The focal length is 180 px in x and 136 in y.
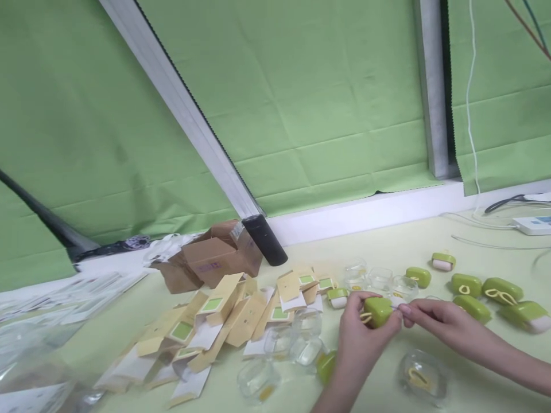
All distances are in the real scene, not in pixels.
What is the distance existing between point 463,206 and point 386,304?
1.941 feet

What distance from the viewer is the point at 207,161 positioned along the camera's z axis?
2.294ft

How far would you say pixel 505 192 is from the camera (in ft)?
1.52

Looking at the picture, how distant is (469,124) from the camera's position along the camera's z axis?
418 millimetres

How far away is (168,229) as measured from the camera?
36.78 inches

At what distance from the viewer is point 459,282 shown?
27.5 cm

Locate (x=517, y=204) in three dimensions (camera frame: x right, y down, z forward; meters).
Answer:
(0.806, -0.006, 0.443)

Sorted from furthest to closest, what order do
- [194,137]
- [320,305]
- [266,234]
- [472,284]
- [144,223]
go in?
1. [144,223]
2. [194,137]
3. [266,234]
4. [320,305]
5. [472,284]

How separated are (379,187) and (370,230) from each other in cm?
22.5

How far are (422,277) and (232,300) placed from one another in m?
0.43

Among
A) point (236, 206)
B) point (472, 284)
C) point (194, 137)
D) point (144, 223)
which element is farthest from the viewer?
point (144, 223)

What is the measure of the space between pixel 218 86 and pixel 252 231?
57.6 cm

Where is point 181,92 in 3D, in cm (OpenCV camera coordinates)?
(-26.5, -44.5, 61.4)

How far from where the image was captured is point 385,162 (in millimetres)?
587

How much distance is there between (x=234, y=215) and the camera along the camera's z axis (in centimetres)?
89.0

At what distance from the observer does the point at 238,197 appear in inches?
29.10

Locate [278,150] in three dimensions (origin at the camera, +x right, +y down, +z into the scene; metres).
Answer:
(0.013, -0.256, 0.646)

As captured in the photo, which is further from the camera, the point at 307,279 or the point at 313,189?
the point at 313,189

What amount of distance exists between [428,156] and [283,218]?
24.49 inches

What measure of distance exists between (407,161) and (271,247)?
0.62 m

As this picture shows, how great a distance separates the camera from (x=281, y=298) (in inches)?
16.49

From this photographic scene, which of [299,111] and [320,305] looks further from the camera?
[299,111]

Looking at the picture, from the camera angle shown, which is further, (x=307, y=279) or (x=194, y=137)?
(x=194, y=137)
